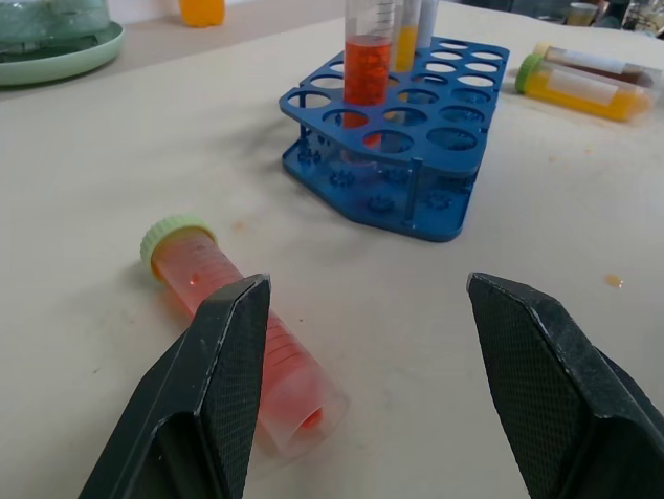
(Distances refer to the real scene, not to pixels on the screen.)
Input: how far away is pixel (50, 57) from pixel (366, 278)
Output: 0.422 metres.
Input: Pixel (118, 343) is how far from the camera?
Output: 0.171 metres.
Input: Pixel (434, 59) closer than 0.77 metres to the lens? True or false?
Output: True.
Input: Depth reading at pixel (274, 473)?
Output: 0.131 metres.
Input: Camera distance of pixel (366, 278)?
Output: 0.204 metres.
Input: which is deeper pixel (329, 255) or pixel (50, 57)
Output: Pixel (50, 57).
